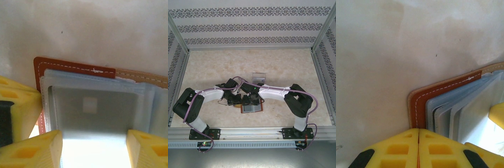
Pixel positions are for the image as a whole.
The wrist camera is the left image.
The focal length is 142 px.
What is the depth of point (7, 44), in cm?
10.3
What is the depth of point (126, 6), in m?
0.073
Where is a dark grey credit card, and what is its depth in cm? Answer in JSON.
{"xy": [94, 110], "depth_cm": 9.4}
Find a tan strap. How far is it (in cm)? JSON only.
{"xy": [166, 81], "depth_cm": 7.8}
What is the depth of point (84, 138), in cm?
10.4
